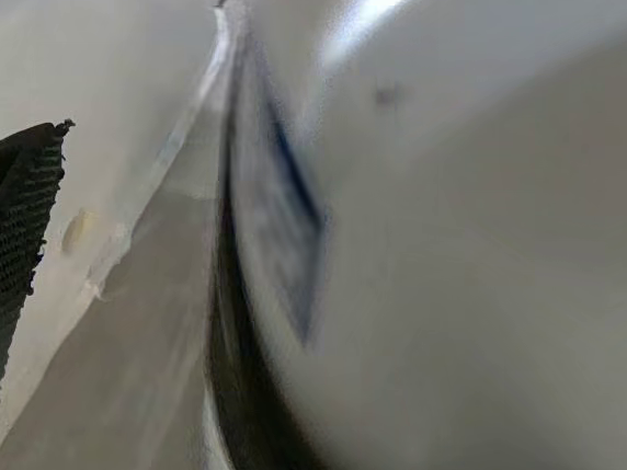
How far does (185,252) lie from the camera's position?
0.26m

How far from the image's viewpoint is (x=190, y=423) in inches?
9.27

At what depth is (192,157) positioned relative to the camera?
0.922 feet

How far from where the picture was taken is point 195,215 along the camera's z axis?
0.27 metres
